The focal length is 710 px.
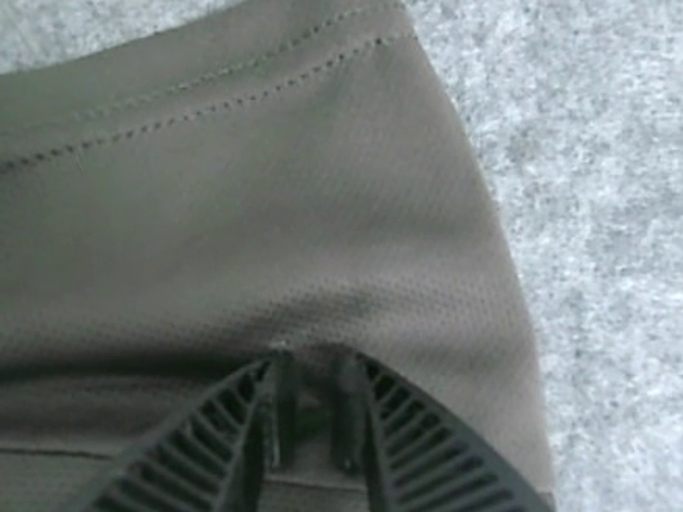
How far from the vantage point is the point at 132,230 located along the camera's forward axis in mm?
121

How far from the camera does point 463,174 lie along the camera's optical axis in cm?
12.3

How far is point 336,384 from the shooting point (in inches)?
4.58

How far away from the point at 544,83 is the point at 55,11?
0.095 meters

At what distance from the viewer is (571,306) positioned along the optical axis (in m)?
0.130

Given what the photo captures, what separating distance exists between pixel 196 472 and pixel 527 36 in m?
0.100

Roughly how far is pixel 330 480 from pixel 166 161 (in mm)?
61

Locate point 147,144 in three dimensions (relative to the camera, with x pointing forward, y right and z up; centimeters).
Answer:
(12.3, -3.3, 1.9)

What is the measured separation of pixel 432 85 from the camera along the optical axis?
0.128 m

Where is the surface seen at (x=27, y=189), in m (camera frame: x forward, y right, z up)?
(0.123, -0.053, 0.011)

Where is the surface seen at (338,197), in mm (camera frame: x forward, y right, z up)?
(122, -1, 10)

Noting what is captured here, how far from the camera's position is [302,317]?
4.65 inches

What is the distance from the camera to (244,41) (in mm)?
128

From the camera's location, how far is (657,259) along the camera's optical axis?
0.132 meters

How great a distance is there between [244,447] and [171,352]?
23 mm

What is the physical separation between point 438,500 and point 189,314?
50mm

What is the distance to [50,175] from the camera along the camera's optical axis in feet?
0.402

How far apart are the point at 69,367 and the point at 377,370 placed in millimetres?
50
